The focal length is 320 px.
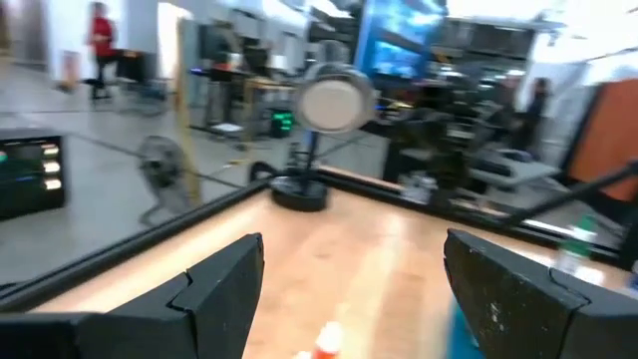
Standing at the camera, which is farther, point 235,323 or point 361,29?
point 361,29

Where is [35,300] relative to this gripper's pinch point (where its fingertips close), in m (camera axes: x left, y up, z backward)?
(0.287, -0.095, -0.199)

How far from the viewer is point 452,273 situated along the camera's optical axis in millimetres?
99

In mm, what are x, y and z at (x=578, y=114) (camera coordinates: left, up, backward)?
(-2692, 718, -3345)

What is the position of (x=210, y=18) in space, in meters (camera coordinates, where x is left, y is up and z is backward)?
(1.574, 2.329, -4.545)

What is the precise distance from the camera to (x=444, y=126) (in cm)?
52.5

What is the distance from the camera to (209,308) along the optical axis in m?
0.066

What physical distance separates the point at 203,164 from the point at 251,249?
320.5 cm

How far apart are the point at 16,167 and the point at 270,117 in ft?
8.131

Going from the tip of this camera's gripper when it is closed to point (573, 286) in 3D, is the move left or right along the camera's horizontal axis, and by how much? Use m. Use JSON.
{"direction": "right", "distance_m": 0.041}

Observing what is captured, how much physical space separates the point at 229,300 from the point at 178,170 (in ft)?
6.703

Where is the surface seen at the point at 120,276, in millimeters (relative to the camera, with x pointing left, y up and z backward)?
(231, -108, -367)

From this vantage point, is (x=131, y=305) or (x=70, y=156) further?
(x=70, y=156)

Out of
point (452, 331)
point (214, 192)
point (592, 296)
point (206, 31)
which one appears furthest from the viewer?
point (206, 31)

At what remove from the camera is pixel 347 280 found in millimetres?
436

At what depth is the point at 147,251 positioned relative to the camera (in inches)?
16.48

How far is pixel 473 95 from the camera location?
1.942 ft

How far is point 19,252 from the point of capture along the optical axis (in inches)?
58.63

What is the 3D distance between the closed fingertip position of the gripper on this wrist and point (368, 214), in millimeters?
574

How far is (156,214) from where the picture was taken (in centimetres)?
205.2

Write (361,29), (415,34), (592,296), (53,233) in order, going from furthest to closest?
(53,233), (415,34), (361,29), (592,296)

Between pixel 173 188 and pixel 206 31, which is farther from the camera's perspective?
pixel 206 31

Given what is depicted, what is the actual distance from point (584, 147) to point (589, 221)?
3649 mm

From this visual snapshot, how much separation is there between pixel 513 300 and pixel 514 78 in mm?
4951

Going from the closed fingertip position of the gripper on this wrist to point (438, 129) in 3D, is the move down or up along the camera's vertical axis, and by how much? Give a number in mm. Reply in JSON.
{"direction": "up", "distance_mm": 106}

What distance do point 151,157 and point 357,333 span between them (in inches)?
76.24

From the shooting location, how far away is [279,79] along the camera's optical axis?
398.3cm
